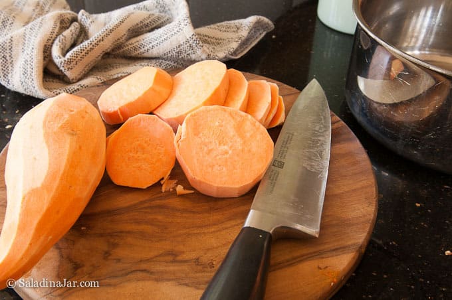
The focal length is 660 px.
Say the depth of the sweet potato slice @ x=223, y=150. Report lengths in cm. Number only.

50.8

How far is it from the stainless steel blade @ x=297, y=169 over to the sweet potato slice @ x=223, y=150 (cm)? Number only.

6.1

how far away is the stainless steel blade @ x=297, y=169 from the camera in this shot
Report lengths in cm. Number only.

51.5

